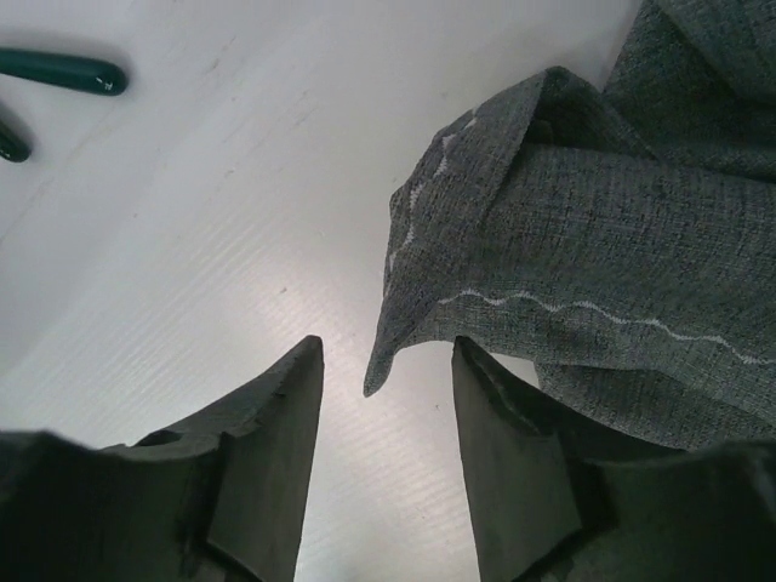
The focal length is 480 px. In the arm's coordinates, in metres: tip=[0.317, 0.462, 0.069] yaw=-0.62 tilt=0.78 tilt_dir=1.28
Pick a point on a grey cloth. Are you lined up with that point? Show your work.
Grey cloth: at (583, 229)
Going straight down, the gripper lands at: (390, 340)
Offset right in the image ≈ 0.057 m
Offset up in the image ≈ 0.037 m
Image right, in the arm's axes = (cos(yaw), sin(yaw)) = (cos(-0.62), sin(-0.62)) = (0.814, -0.581)
Image up, in the arm's axes = (-sin(yaw), cos(yaw)) = (0.581, 0.814)
Move = offset right * image right + offset up * image up = 0.057 * (0.814, -0.581) + 0.037 * (0.581, 0.814) = (0.068, -0.003) m
New position = tip + move = (0.317, 0.462) + (0.068, -0.003) = (0.385, 0.459) m
Distance to move = sqrt(0.068^2 + (-0.003)^2) = 0.068 m
Lined up (within 0.02 m)? 0.068 >= 0.02, so no
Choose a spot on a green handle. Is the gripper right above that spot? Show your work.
Green handle: at (90, 75)
Going straight down, the gripper lands at: (390, 340)
Offset right in the image ≈ -0.154 m
Offset up in the image ≈ 0.102 m
Image right, in the arm's axes = (cos(yaw), sin(yaw)) = (cos(-0.62), sin(-0.62)) = (0.814, -0.581)
Image up, in the arm's axes = (-sin(yaw), cos(yaw)) = (0.581, 0.814)
Move = offset right * image right + offset up * image up = -0.154 * (0.814, -0.581) + 0.102 * (0.581, 0.814) = (-0.066, 0.173) m
New position = tip + move = (0.317, 0.462) + (-0.066, 0.173) = (0.251, 0.635) m
Distance to move = sqrt((-0.066)^2 + 0.173^2) = 0.185 m
Lined up (within 0.02 m)? 0.185 >= 0.02, so no
